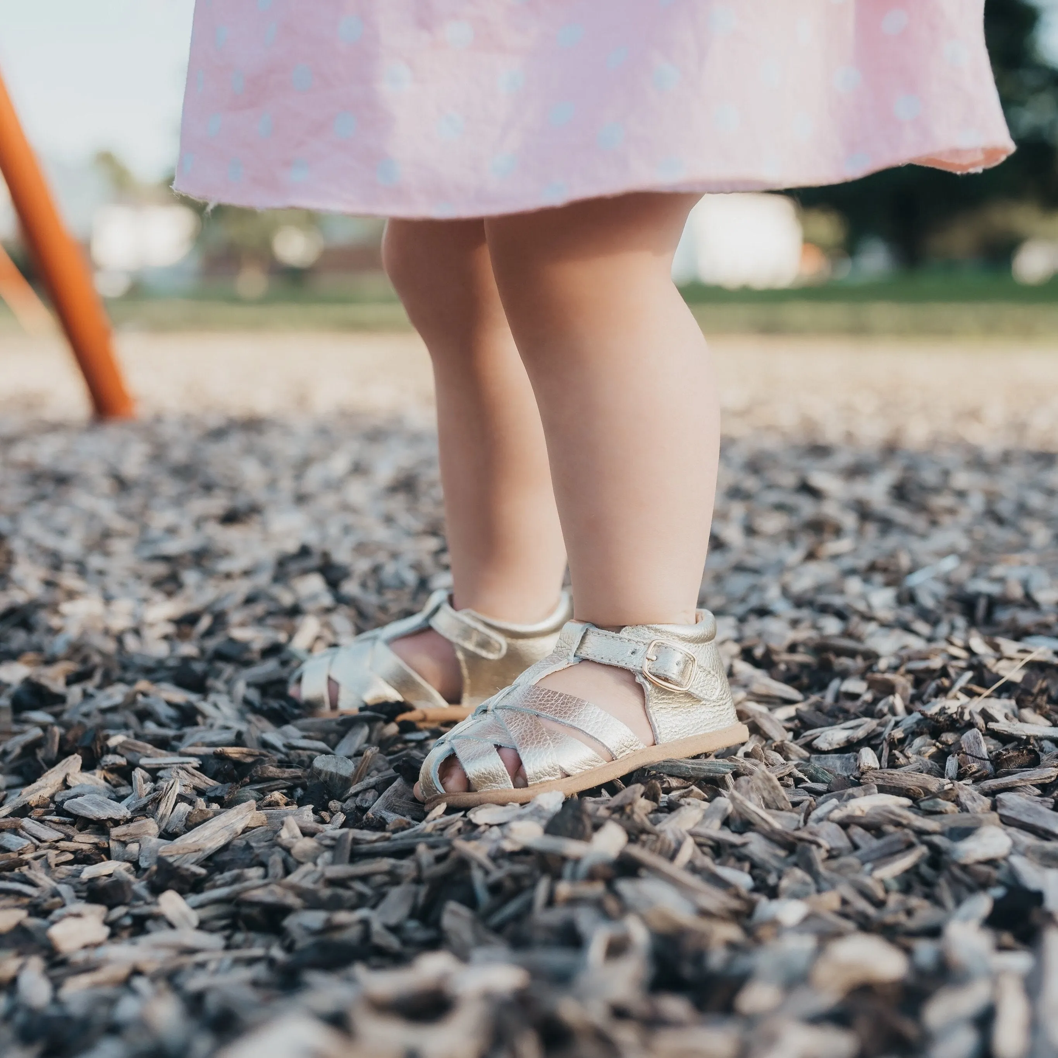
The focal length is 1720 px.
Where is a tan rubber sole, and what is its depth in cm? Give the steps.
Pixel: (601, 775)
Edges: (426, 806), (747, 733)
Apparent size = sqrt((747 - 426)**2 + (806 - 733)**2) = 329 px
Real size ~ 13.1 cm
Distance from the camera = focal length * real size / apparent size = 1720 * 13.1 / 329 = 68.5 cm
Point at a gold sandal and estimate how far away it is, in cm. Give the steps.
Pixel: (568, 760)
Edges: (419, 779), (724, 668)
Apparent size = sqrt((724 - 419)**2 + (779 - 668)**2) = 325 px
Real size ~ 13.1 cm
Distance from the camera = focal length * real size / apparent size = 1720 * 13.1 / 325 = 69.3 cm
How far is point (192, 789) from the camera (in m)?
0.741
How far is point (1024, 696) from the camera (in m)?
0.806
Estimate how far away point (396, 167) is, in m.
0.629
